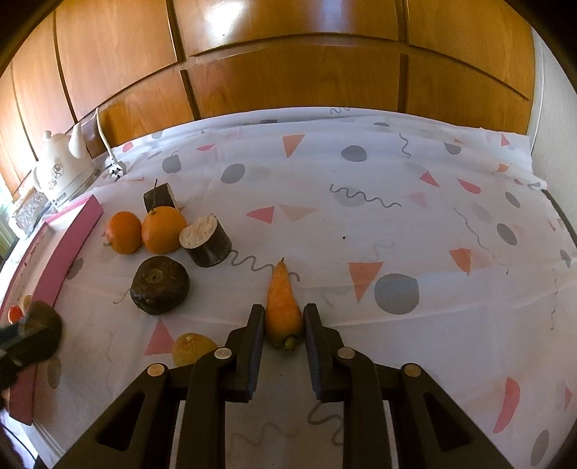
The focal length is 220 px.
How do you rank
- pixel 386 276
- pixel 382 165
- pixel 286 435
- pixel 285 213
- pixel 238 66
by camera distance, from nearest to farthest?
pixel 286 435 → pixel 386 276 → pixel 285 213 → pixel 382 165 → pixel 238 66

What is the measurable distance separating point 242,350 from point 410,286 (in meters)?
0.108

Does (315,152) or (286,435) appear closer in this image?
(286,435)

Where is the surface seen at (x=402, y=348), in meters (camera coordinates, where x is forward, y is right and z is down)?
(0.100, 0.065, 0.053)

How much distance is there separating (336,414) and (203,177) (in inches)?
10.08

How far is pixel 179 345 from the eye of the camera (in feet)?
0.317

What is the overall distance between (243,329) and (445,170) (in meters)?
0.276

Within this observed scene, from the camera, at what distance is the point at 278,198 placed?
0.196 m

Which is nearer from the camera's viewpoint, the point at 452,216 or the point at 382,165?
the point at 452,216

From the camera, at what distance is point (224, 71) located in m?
0.282

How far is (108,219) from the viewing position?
0.214 meters

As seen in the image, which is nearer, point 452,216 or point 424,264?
point 424,264

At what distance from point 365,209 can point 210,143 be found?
258mm

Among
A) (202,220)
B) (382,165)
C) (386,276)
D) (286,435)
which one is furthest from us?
(382,165)

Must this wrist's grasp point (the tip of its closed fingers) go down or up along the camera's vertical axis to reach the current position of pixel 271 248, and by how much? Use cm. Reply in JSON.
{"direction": "up", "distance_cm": 3.9}

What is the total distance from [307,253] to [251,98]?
33.2 centimetres

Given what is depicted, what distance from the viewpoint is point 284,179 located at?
214mm

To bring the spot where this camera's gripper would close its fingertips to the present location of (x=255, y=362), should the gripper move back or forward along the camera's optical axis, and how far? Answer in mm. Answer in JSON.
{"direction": "back", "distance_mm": 47}

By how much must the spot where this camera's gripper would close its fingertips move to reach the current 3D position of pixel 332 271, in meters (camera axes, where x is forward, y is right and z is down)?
(0.010, 0.030, -0.024)

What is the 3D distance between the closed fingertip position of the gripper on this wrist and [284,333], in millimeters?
25

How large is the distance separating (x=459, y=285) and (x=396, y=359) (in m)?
0.073

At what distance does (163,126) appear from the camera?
362mm

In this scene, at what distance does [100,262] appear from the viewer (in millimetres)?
166

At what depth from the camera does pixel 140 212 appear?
0.211m

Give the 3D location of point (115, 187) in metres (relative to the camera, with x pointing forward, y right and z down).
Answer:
(0.253, -0.253, -0.096)

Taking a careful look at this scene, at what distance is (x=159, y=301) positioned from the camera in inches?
4.60

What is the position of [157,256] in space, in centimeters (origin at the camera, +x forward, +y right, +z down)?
(13.7, -8.8, 0.4)
